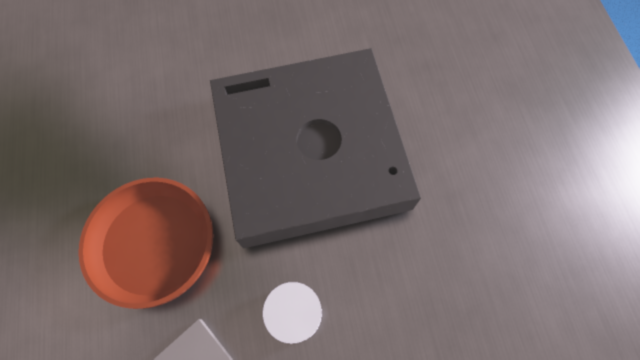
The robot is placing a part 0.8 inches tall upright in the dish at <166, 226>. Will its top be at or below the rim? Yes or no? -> No.
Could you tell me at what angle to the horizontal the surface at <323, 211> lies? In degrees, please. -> 0 degrees.
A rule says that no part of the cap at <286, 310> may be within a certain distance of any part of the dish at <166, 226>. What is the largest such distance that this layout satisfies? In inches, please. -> 1.7 inches.
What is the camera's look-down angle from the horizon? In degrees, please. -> 70 degrees.
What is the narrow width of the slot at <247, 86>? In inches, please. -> 0.3 inches.
